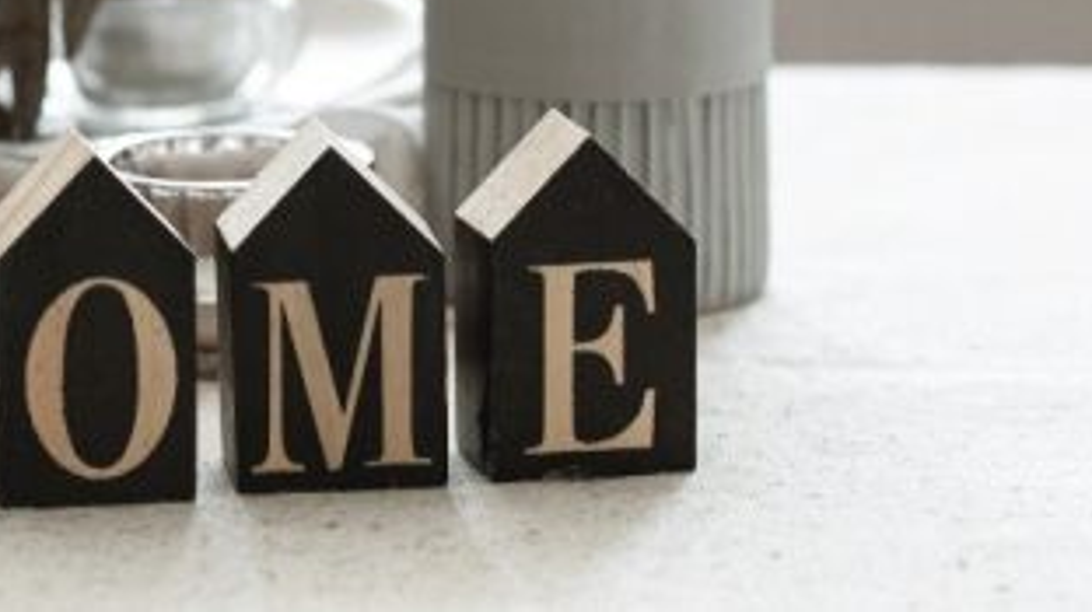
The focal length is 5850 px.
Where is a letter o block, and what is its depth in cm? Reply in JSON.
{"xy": [82, 340], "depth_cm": 107.5}
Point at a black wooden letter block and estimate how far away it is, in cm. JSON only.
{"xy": [575, 316], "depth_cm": 108.7}
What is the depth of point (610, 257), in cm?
108.6
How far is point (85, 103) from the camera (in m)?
1.297
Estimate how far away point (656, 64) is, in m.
1.198
